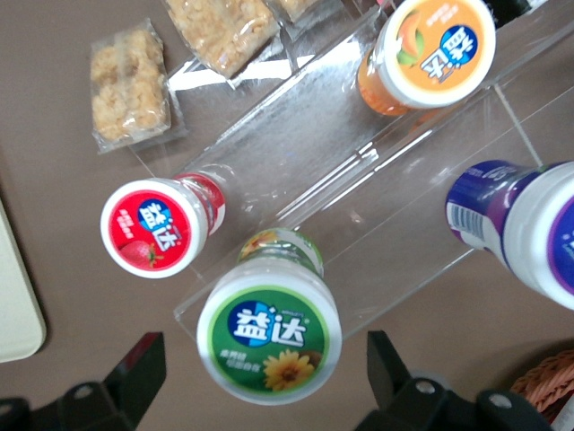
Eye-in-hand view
**Question:** Along the approach vector, what's the offset from the TCP to the orange-lidded bottle @ column 431, row 55?
**Answer:** About 1.1 inches.

**Question:** Along the approach vector, what's the offset from the TCP to the red-lidded bottle @ column 154, row 225?
**Answer:** About 1.4 inches.

**Question:** What vertical jog, in the gripper's frame, puts the fingertips in line with the red-lidded bottle @ column 154, row 225?
**Answer:** Should be 1.7 inches up.

**Question:** Measure how far the green gum is from the gripper's fingertips.
**Answer:** I'd put it at 1.2 inches.

**Question:** How far left or right should I steer the arm to line up with the orange-lidded bottle @ column 431, row 55?
**Answer:** Estimate: 3.1 inches right.

**Question:** Euclidean distance, fingertips → the blue-lidded bottle @ column 529, row 224?
**Answer:** The fingertips are 4.4 inches from the blue-lidded bottle @ column 529, row 224.

